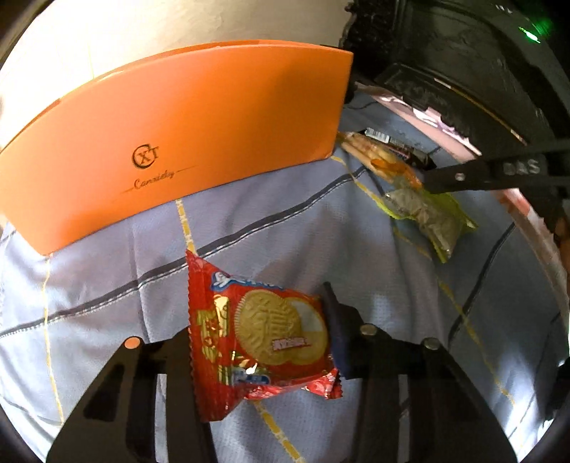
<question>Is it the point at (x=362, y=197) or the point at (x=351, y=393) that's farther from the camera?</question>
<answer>point at (x=362, y=197)</answer>
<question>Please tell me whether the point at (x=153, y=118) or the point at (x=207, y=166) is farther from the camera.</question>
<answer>point at (x=207, y=166)</answer>
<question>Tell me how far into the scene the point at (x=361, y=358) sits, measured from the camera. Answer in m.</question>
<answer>0.068</answer>
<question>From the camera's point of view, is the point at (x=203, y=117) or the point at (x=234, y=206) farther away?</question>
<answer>point at (x=234, y=206)</answer>
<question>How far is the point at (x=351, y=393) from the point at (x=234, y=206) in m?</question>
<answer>0.152</answer>
